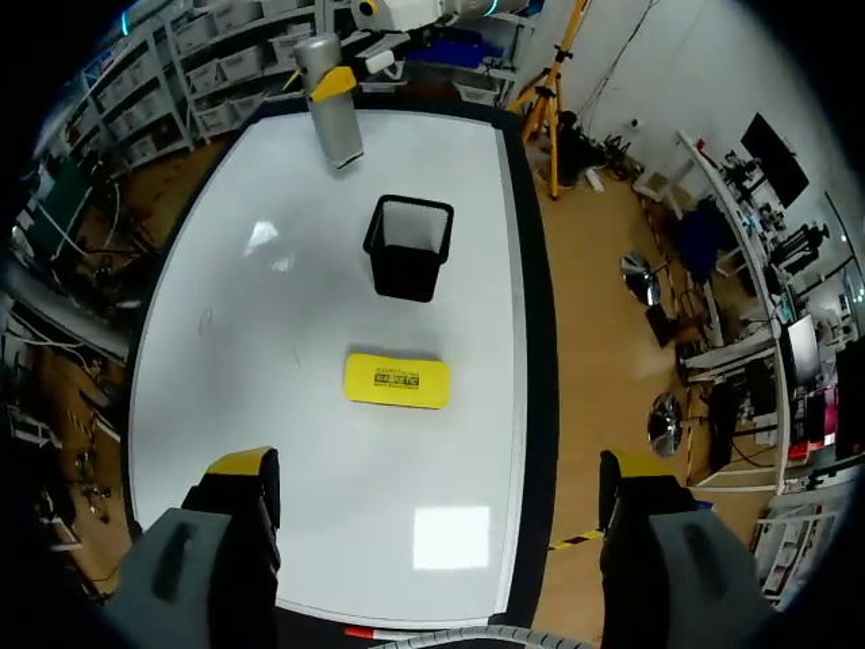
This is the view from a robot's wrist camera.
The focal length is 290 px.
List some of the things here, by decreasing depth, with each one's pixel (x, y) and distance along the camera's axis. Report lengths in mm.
1. metal stool: [639, 276], 1450 mm
2. metal stool: [665, 417], 1189 mm
3. yellow whiteboard eraser: [368, 379], 283 mm
4. white desk: [392, 518], 263 mm

